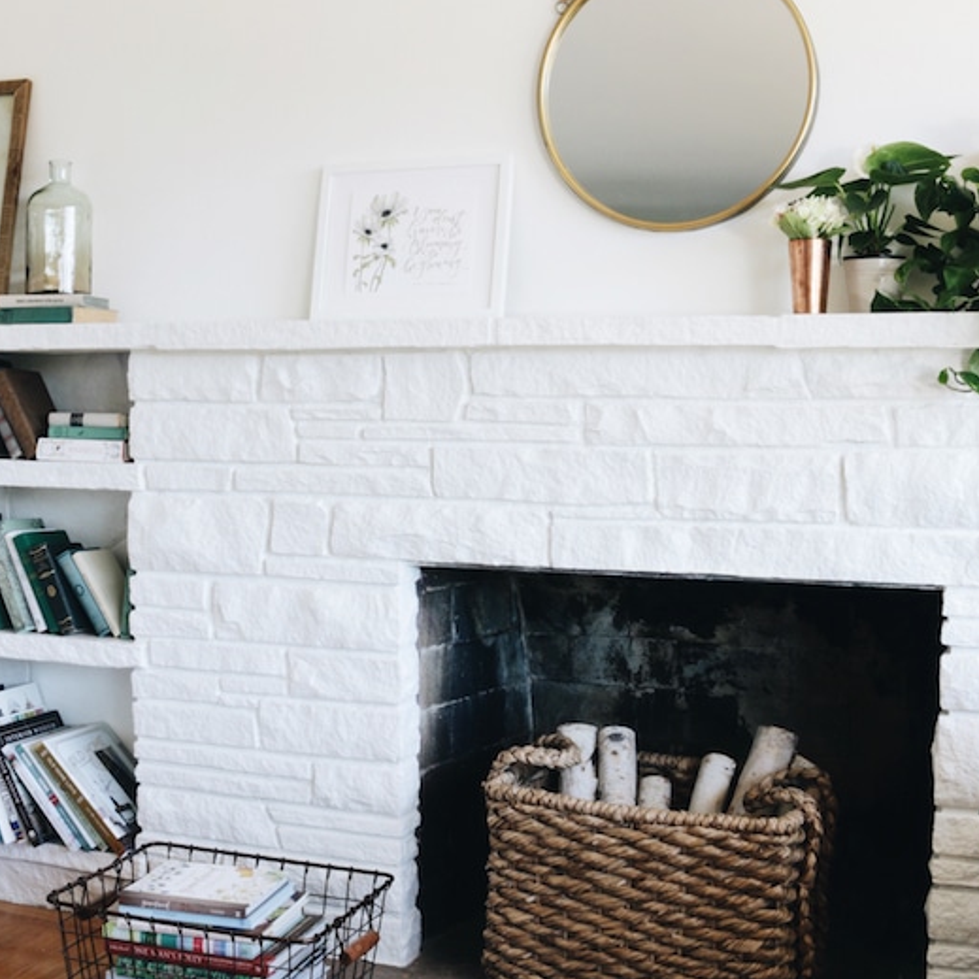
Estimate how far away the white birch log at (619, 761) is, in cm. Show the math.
Opposite edges: (616, 726), (618, 805)
Actual size: about 14.0 cm
Apparent size = sqrt((618 - 616)^2 + (805 - 726)^2) = 79 px
Focal length: about 1450 px
Depth = focal length * actual size / apparent size = 1450 * 14.0 / 79 = 257.0 cm
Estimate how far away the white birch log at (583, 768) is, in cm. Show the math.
Opposite edges: (577, 723), (576, 800)
Actual size: about 13.5 cm
Apparent size = sqrt((577 - 576)^2 + (800 - 723)^2) = 77 px
Depth = focal length * actual size / apparent size = 1450 * 13.5 / 77 = 254.2 cm
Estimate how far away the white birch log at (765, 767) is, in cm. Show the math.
Opposite edges: (774, 726), (739, 814)
Actual size: about 16.6 cm
Apparent size = sqrt((774 - 739)^2 + (814 - 726)^2) = 95 px
Depth = focal length * actual size / apparent size = 1450 * 16.6 / 95 = 253.4 cm
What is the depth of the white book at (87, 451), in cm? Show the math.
Opposite edges: (35, 449), (127, 451)
Actual size: about 18.1 cm
Apparent size = sqrt((127 - 35)^2 + (451 - 449)^2) = 92 px
Depth = focal length * actual size / apparent size = 1450 * 18.1 / 92 = 285.3 cm
